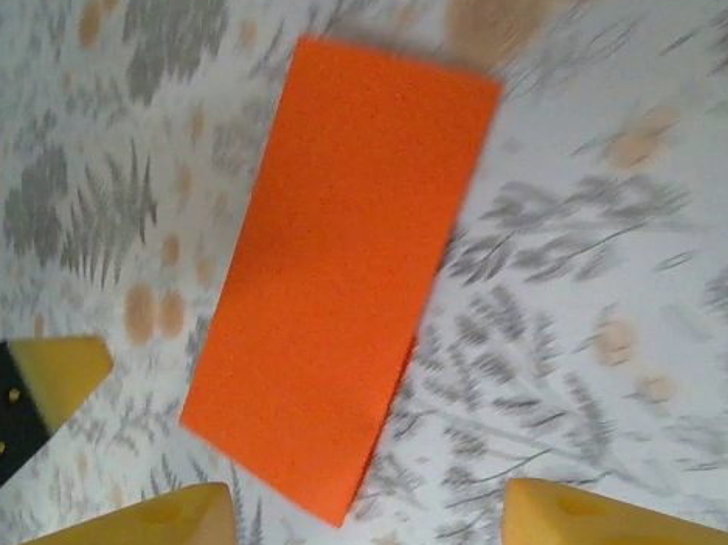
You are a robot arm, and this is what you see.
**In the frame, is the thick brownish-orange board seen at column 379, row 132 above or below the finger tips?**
In the frame, the thick brownish-orange board seen at column 379, row 132 is above the finger tips.

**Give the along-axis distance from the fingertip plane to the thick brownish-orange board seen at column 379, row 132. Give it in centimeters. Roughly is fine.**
Looks like 18 cm.

